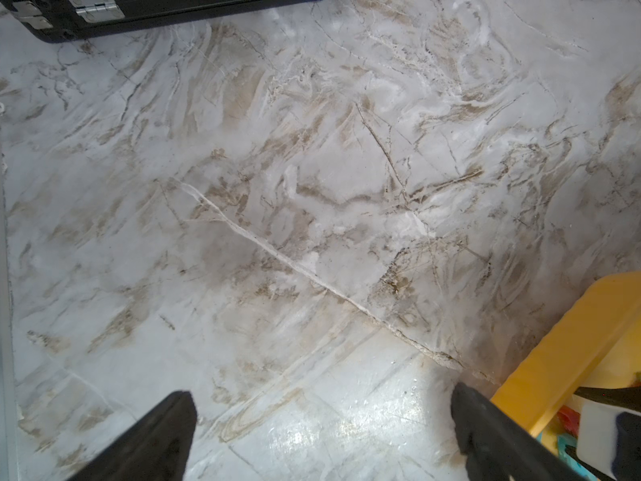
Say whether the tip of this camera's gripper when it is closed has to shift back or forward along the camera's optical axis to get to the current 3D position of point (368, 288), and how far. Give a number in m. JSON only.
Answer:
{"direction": "forward", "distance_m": 0.149}

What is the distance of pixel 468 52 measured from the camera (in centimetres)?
27.7

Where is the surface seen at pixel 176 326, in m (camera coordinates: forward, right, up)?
(0.231, -0.122, -0.069)

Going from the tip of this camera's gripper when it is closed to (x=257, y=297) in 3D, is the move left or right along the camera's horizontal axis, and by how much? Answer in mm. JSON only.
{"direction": "left", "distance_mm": 56}

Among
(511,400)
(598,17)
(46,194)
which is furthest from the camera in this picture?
(598,17)

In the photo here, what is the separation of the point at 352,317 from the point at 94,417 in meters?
0.225

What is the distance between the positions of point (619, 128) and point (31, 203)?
1.847 ft

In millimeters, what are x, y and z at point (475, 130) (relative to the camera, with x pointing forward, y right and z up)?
(267, 153, 101)

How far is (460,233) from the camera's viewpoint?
0.830 feet

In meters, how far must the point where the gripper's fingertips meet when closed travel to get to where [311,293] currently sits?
0.146

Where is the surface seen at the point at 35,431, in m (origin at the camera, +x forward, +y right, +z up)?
(0.216, -0.230, -0.144)

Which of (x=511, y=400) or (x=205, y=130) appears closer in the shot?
(x=511, y=400)

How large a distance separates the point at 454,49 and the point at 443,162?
0.371ft

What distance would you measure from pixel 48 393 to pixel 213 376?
0.434 feet

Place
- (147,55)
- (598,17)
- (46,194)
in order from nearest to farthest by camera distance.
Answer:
(46,194)
(147,55)
(598,17)

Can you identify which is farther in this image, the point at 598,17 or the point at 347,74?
the point at 598,17

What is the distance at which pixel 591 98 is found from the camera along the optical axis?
0.912 ft

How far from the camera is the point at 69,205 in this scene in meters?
0.240

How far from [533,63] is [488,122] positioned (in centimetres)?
8.1

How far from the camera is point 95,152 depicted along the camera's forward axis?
24.7 centimetres

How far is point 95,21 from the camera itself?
24.1cm

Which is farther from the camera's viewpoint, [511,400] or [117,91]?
[117,91]

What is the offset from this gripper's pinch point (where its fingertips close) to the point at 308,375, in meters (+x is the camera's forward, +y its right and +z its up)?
(0.137, -0.012, -0.056)

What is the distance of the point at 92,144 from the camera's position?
0.247m

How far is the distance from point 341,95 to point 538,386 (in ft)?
0.913

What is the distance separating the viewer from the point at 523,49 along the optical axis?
0.923 feet

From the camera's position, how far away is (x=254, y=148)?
0.254m
